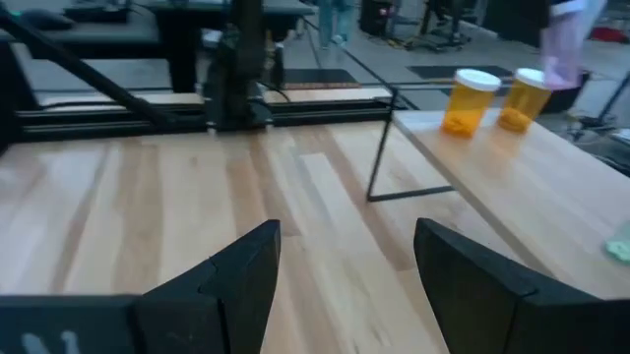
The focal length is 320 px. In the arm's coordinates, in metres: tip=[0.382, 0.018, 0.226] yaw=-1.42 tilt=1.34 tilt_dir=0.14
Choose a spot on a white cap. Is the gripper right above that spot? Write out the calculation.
White cap: pixel (482, 82)
Going straight down, the gripper lands: below the picture
Error right in the picture ~ 0.159 m
Error up in the picture ~ 0.249 m
Picture right, in the arm's axes = (cos(yaw), sin(yaw)) = (cos(-1.42), sin(-1.42)) = (0.150, -0.989)
Picture up, in the arm's axes = (-sin(yaw), cos(yaw)) = (0.989, 0.150)
Move = error right * picture right + error up * picture up = 0.159 * (0.150, -0.989) + 0.249 * (0.989, 0.150) = (0.270, -0.120) m
New position = tip + move = (0.382, 0.018) + (0.270, -0.120) = (0.652, -0.102) m
Length of the move = sqrt(0.270**2 + (-0.120)**2) = 0.295 m
Lined up (within 0.02 m)? 0.295 >= 0.02, so no
